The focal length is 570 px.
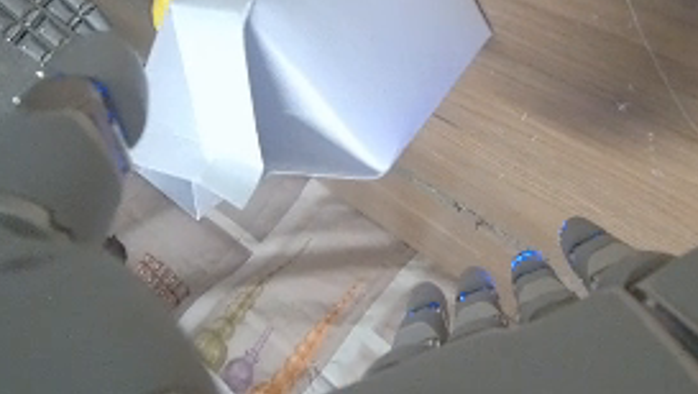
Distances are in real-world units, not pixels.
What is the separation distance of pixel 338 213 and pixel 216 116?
616 mm

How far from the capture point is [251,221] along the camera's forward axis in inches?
34.89

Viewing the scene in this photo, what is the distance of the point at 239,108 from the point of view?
198 millimetres

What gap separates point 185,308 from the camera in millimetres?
842

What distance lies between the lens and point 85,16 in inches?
23.33

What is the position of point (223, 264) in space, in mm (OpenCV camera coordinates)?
(-170, 89, 864)

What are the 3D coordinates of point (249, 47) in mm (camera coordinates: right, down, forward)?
(-29, -43, 188)

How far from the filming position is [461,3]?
0.721 feet

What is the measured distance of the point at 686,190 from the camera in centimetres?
21.7

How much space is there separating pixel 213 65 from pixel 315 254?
615mm

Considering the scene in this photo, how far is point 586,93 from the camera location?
217 millimetres

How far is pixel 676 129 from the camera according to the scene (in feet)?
0.637

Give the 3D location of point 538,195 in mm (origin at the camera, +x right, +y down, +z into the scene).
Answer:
(115, -1, 330)

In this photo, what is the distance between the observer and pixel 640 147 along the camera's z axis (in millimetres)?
218

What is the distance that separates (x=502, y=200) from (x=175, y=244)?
2.138ft
